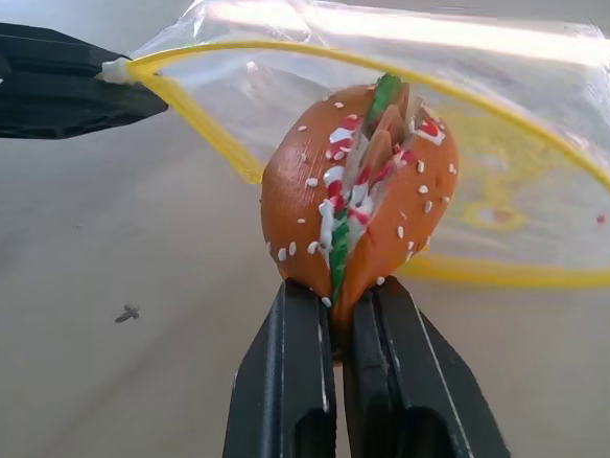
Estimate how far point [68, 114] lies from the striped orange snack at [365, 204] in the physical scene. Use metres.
Around 0.104 m, point to point.
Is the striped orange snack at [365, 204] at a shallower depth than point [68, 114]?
Yes.
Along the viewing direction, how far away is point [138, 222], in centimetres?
Estimated at 17.0 cm.
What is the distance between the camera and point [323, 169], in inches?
The depth is 3.3 in.
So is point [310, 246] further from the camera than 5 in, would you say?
No.
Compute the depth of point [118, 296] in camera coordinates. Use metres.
Its depth is about 0.151 m.
